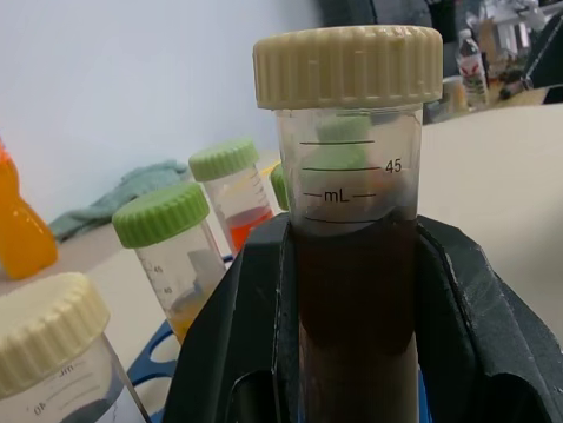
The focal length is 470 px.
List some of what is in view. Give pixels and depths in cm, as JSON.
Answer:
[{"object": "cream cap", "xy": [349, 72], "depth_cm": 6.9}]

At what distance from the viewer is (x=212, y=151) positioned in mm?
235

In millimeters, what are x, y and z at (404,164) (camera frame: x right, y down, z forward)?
(21, -8, 78)

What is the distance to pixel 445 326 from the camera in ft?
0.22

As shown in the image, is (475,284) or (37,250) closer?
(475,284)

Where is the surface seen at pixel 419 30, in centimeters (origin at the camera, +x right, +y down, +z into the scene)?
(2.2, -2.8, 7.0)

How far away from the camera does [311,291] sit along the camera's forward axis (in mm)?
87

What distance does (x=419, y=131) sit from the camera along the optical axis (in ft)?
0.26

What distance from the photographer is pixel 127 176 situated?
74.8cm

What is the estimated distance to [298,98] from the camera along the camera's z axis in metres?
0.07

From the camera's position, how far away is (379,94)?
0.229 ft

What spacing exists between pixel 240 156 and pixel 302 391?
0.15 m

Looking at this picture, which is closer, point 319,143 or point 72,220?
point 319,143

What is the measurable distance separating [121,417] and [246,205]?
13.4cm

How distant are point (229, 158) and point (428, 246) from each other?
162 millimetres

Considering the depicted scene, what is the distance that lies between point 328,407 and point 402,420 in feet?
0.05

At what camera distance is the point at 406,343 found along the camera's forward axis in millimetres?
88

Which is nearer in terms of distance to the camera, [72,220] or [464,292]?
[464,292]
